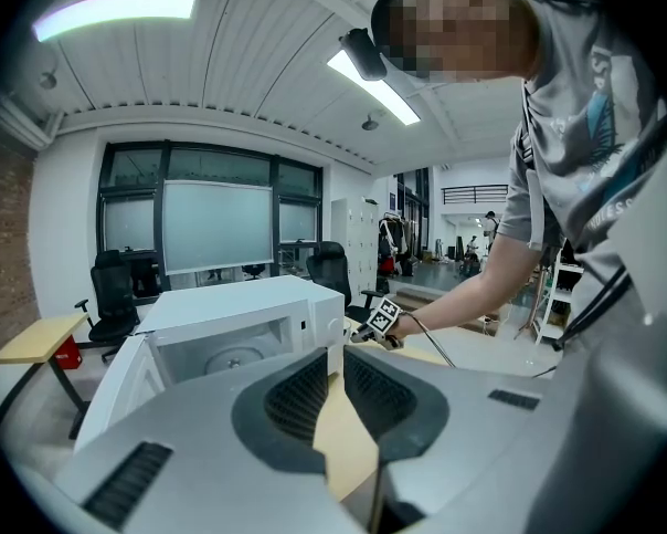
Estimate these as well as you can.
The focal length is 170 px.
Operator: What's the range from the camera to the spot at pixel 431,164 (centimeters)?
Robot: 250.3 cm.
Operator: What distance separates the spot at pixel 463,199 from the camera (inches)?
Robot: Looks like 178.1 in.
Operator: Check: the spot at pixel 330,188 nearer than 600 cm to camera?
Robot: Yes
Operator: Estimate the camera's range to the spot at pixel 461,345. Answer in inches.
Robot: The depth is 66.5 in.
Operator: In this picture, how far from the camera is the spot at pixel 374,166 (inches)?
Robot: I'd estimate 126.8 in.
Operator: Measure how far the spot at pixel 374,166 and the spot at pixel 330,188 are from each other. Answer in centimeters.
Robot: Roughly 122.1 cm.
